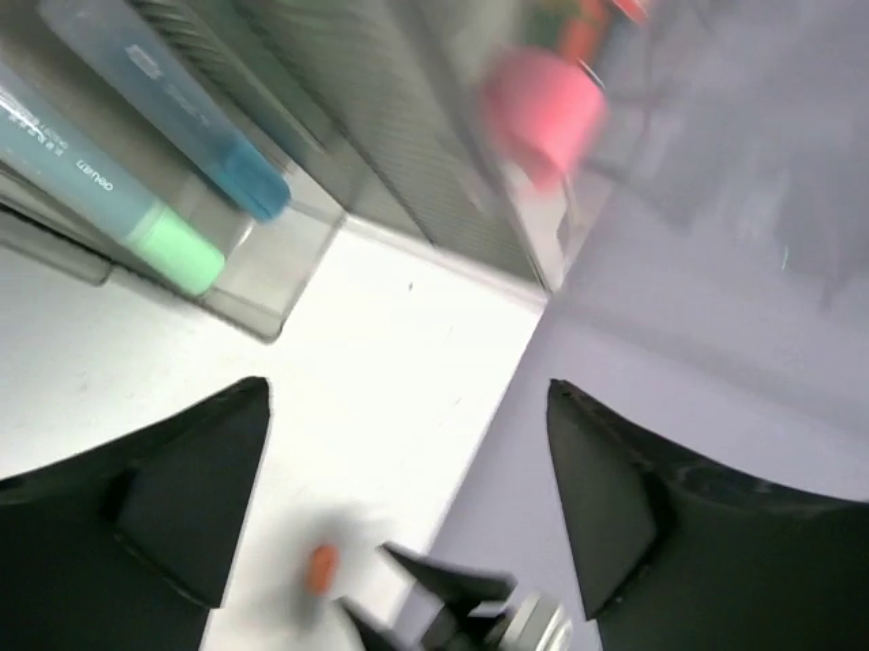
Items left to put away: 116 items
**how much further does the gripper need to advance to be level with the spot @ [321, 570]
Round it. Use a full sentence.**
Along the tool axis, the spot @ [321, 570] sits beyond the tool tip by 0.05 m.

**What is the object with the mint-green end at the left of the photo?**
It looks like a marker with a mint-green cap.

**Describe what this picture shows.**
A dark gripper hovers over a white surface beside a grey mesh organizer holding markers, with a blurry pink object nearby and another black gripper at the bottom.

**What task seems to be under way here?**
Probably sorting or picking up markers.

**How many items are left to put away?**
There are 116 items left to put away.

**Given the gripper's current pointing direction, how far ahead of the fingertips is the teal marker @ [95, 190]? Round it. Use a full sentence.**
The teal marker @ [95, 190] lies ahead of the gripper tips, along the gripper axis, by 0.07 m.

